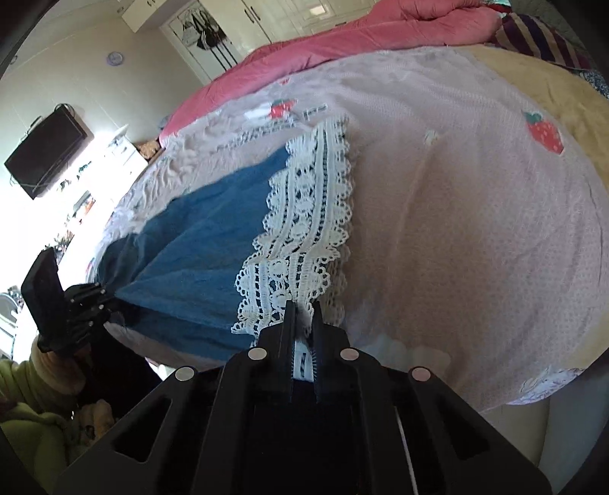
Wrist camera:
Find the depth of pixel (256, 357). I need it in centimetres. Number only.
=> 7.5
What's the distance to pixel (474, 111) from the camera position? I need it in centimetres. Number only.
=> 16.3
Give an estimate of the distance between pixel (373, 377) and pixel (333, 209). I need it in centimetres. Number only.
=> 11.3
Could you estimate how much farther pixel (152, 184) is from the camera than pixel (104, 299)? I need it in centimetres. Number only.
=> 40.3
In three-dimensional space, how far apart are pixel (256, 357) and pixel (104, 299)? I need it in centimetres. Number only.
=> 27.0
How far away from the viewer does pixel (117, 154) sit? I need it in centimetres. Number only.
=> 132.9
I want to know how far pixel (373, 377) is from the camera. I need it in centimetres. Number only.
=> 6.3
